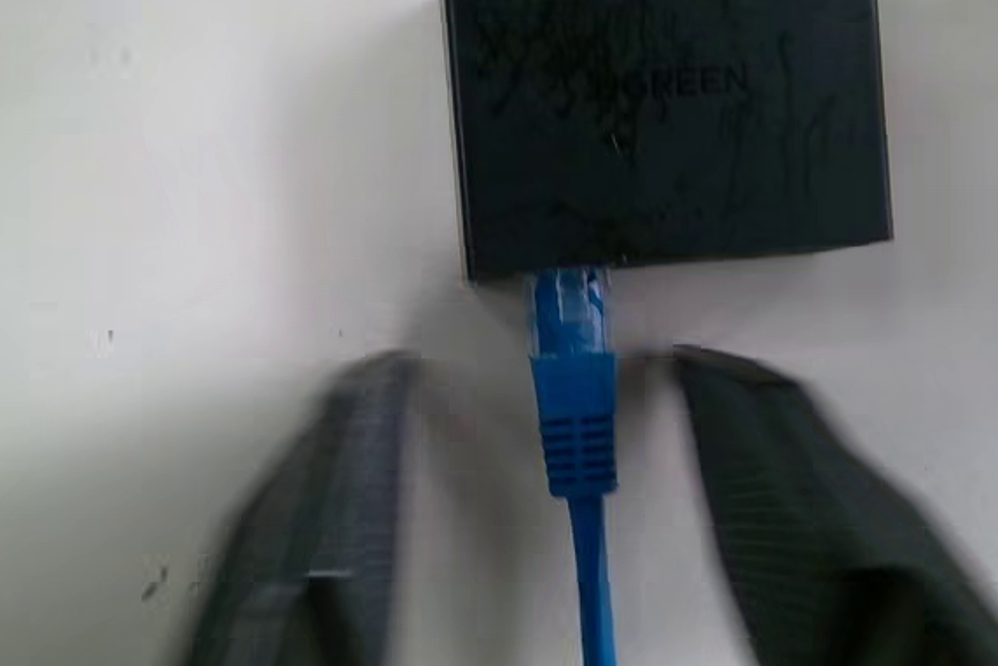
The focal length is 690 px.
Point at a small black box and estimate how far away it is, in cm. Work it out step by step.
Location: (665, 76)
Endpoints: (454, 103), (879, 74)
Span in pixels = √((879 − 454)² + (103 − 74)²) = 426 px
Real span ≈ 5.1 cm
Depth = focal length × real span ÷ span in pixels = 690 × 5.1 ÷ 426 = 8.3 cm
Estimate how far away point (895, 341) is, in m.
0.098
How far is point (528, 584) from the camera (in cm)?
10.1
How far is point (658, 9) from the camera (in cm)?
8.2
